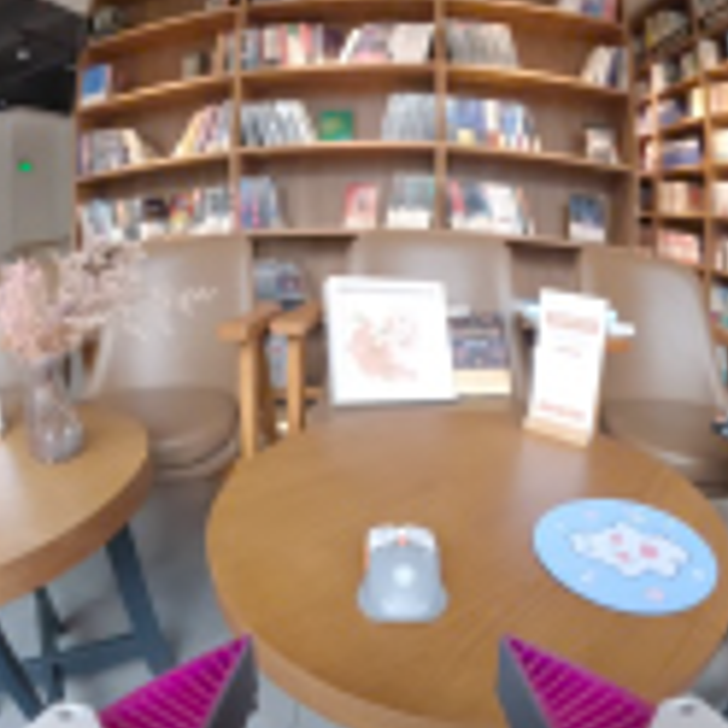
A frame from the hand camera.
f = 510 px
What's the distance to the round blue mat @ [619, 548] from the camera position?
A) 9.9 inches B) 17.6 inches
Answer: B
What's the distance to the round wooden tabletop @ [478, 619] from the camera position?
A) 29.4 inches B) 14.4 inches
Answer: B
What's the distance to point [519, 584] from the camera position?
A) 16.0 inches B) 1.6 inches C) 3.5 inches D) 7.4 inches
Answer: A
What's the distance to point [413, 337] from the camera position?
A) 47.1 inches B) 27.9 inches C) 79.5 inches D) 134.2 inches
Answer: A
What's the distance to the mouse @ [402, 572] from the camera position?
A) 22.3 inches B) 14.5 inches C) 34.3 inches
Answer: B
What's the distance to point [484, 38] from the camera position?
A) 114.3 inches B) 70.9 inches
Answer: B
